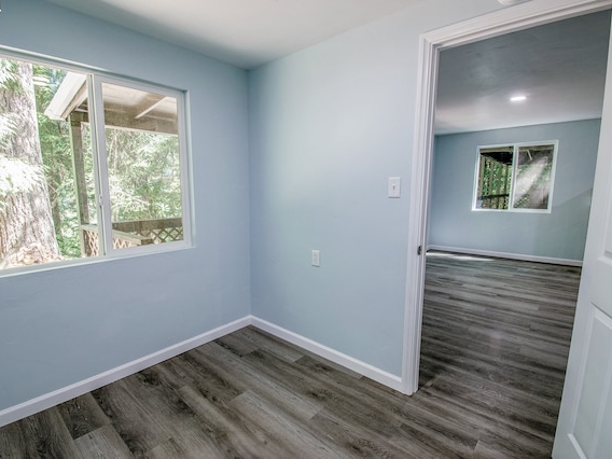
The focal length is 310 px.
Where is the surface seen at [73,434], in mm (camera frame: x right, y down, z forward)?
(-1284, 1133, 1657)

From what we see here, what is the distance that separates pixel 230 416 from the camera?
1.82 m

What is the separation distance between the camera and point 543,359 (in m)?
2.53

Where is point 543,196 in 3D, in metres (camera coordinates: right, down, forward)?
(4.33, -0.60, 5.76)

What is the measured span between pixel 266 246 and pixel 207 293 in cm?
67

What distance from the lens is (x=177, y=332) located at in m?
2.48

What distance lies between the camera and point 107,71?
1991 millimetres

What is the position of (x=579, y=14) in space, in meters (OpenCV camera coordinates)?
(1.25, -0.99, 1.46)

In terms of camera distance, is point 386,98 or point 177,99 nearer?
point 386,98

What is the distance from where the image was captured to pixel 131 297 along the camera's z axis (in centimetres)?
218

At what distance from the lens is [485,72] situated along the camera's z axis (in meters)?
3.02

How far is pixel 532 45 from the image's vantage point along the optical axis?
2442 millimetres

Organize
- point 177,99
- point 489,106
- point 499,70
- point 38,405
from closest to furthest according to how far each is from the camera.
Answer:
1. point 38,405
2. point 177,99
3. point 499,70
4. point 489,106

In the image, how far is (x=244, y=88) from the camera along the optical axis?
277 cm

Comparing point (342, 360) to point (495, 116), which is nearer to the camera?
point (342, 360)

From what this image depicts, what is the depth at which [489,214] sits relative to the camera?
6.25 metres

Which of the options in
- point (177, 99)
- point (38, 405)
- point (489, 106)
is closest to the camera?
point (38, 405)

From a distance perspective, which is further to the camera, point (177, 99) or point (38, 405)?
point (177, 99)

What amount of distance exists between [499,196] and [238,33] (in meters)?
6.00

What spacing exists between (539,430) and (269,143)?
8.66 feet

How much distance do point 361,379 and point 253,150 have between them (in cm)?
210

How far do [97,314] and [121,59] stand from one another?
67.5 inches

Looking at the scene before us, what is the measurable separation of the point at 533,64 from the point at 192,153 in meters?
3.10
